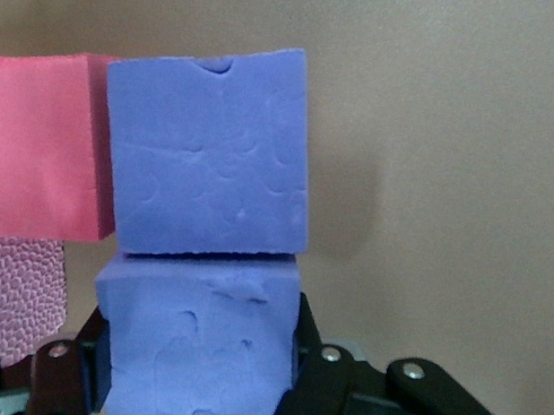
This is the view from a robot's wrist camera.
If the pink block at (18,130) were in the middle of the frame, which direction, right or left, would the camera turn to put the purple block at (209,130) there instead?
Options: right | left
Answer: right
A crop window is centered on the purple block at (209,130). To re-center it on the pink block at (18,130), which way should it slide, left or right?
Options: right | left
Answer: left
